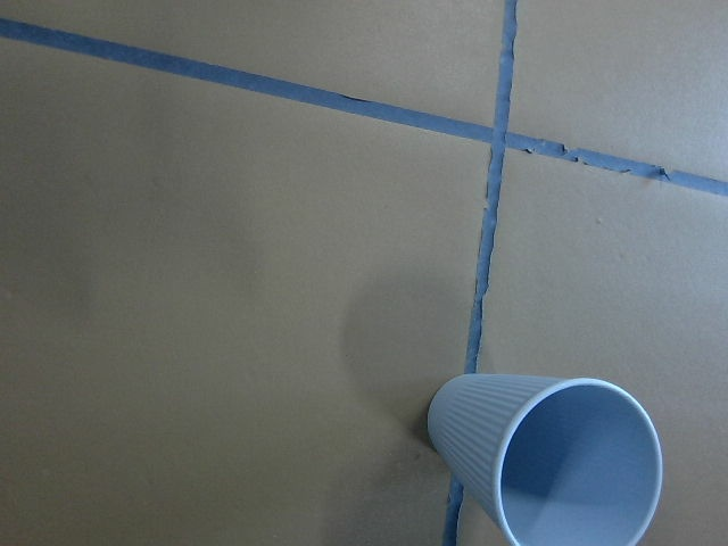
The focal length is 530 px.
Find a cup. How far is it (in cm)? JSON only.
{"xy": [557, 455], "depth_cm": 28.4}
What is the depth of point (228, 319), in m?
0.291
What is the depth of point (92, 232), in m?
0.275
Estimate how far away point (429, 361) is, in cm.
32.0
